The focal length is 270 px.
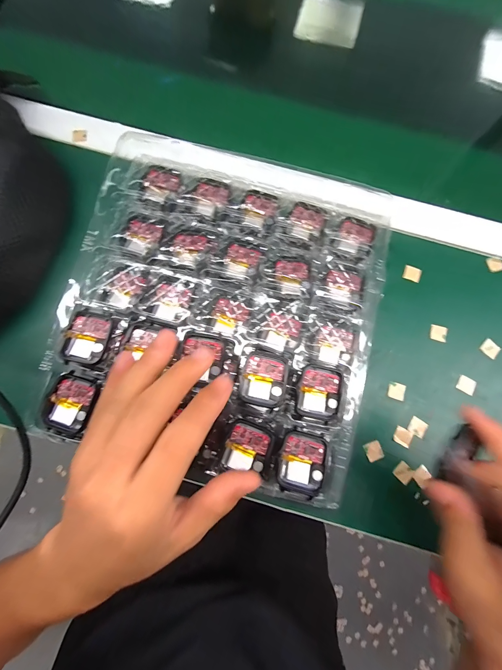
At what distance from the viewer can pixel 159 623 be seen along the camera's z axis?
0.287 metres

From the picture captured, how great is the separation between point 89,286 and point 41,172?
0.132 metres

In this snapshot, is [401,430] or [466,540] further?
[401,430]

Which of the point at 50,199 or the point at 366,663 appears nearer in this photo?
the point at 50,199

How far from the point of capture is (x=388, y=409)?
26.2 cm

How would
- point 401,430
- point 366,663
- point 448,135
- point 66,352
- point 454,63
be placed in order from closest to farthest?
point 66,352
point 401,430
point 454,63
point 448,135
point 366,663

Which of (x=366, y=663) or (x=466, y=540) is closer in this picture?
(x=466, y=540)

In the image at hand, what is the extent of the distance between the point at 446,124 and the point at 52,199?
0.852 m

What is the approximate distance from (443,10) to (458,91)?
14.6 centimetres

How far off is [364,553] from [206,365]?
104.6 centimetres

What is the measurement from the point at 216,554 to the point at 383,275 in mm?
377

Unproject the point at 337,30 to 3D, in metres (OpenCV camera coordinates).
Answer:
(0.221, -0.778, 0.700)

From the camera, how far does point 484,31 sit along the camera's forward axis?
21.18 inches

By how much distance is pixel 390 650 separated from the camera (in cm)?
81.4

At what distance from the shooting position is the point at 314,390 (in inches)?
8.94

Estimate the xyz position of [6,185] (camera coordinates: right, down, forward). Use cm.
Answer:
(-21.2, -13.0, 23.8)

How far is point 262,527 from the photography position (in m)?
0.362

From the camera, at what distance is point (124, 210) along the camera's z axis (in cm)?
26.0

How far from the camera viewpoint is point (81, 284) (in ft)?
0.785

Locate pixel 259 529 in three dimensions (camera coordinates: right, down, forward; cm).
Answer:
(1.1, 25.6, 36.0)

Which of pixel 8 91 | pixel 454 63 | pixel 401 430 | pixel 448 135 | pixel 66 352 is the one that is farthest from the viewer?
pixel 448 135

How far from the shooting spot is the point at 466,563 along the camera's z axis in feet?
0.563
